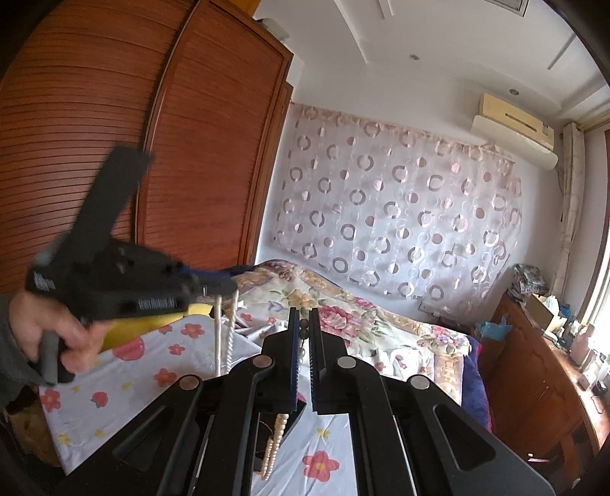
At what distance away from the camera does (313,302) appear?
1.266 meters

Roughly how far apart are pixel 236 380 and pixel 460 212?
2.065 metres

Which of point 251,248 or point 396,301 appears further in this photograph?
point 396,301

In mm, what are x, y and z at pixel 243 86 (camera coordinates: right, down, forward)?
(-299, -837, 897)

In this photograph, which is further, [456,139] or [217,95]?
[456,139]

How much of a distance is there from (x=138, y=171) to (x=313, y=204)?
2.135 meters

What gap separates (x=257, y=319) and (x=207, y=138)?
31.74 inches

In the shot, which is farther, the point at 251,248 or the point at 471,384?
the point at 251,248

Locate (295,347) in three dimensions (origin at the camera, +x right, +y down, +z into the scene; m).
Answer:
(-0.003, 0.036, 0.090)

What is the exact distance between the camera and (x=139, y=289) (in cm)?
11.4

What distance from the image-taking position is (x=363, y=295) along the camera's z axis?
7.022ft

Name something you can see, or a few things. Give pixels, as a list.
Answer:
- wooden wardrobe (114,133)

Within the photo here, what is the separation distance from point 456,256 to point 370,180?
0.992m

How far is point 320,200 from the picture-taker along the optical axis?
2.140 m

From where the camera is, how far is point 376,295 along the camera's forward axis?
6.845 feet

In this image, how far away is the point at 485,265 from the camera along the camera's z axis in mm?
1559

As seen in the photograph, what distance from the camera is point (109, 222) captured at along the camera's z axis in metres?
0.097

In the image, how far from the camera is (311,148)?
2.068 m
